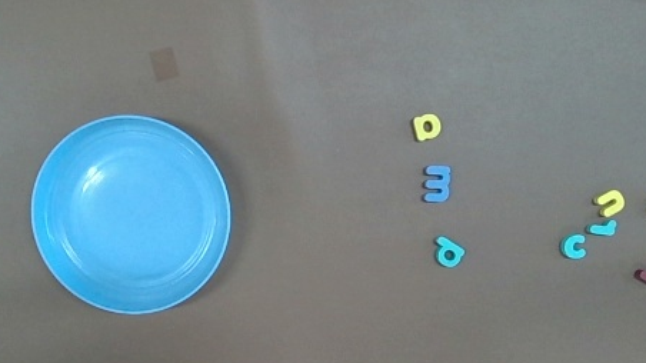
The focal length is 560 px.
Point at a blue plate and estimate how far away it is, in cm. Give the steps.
Position in the image: (132, 222)
Edges: (32, 215), (229, 215)
Apparent span = 229 - 32 = 197 px
True span ≈ 19.5 cm
Depth = focal length × true span / apparent span = 560 × 19.5 / 197 = 55.4 cm
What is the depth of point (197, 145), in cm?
53.8
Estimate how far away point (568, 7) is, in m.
0.543
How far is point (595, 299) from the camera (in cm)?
58.1
